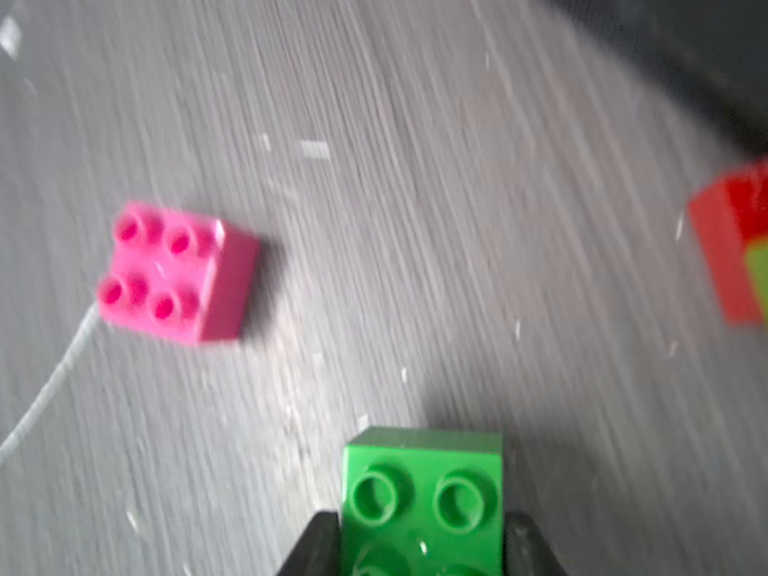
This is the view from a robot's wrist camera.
How far away from the fingertips is the green brick at [422, 491]?
A: 27 mm
B: 14 mm
Answer: B
